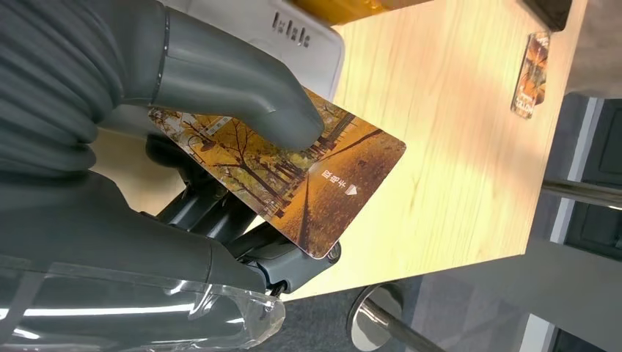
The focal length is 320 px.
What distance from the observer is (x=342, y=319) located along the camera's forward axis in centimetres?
139.1

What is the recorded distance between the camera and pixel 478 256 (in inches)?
15.59

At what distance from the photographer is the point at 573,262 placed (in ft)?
2.59

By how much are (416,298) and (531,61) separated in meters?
1.60

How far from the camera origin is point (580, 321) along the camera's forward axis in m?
0.73

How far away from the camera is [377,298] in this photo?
1518 millimetres

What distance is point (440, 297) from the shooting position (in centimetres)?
186.8

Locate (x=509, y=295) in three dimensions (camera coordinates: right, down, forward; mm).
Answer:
(566, 327, 888)

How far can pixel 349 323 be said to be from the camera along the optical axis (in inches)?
55.09

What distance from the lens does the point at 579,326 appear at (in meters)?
0.73

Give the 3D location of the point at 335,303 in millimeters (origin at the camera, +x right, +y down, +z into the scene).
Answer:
(109, 525, 1343)

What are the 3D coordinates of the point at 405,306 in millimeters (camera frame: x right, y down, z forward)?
(514, 675, 1683)

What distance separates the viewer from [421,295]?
5.745ft

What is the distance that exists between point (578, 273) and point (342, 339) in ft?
3.13
